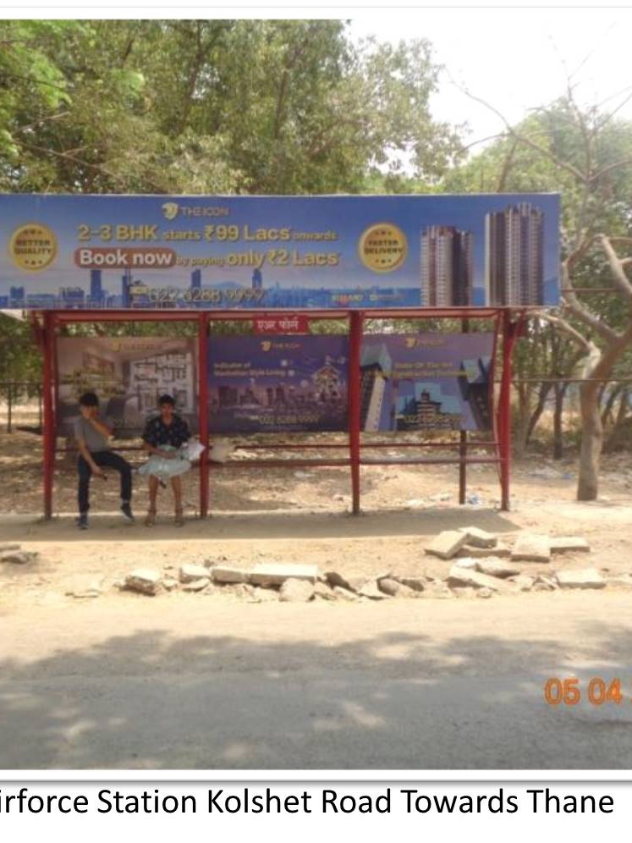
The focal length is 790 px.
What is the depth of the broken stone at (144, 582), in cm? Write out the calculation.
Opposite edges: (123, 578), (162, 585)
Actual size: about 34.7 cm
Size in pixels = sqrt((162 - 123)^2 + (585 - 578)^2) = 40 px
Depth = focal length * actual size / size in pixels = 790 * 34.7 / 40 = 685.3 cm
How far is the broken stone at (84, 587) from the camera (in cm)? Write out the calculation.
Opposite edges: (65, 588), (103, 587)
Actual size: about 33.3 cm
Size in pixels = sqrt((103 - 65)^2 + (588 - 587)^2) = 38 px
Depth = focal length * actual size / size in pixels = 790 * 33.3 / 38 = 692.3 cm
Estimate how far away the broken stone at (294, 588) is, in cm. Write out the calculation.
Opposite edges: (279, 588), (315, 592)
Actual size: about 31.0 cm
Size in pixels = sqrt((315 - 279)^2 + (592 - 588)^2) = 36 px
Depth = focal length * actual size / size in pixels = 790 * 31.0 / 36 = 680.3 cm
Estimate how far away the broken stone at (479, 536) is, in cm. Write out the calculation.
Opposite edges: (461, 528), (497, 538)
Actual size: about 38.3 cm
Size in pixels = sqrt((497 - 461)^2 + (538 - 528)^2) = 37 px
Depth = focal length * actual size / size in pixels = 790 * 38.3 / 37 = 817.8 cm
